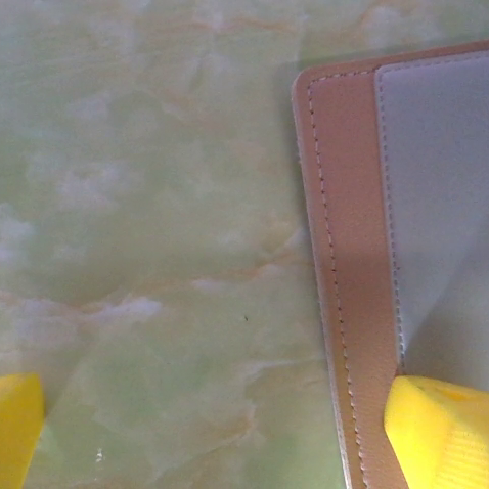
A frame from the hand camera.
The horizontal and vertical correction to target the card holder at (x=419, y=141) is 1.7 in right and 1.9 in up.
The remaining forward travel before the fingers are even with the card holder at (x=419, y=141) is 0.8 in.
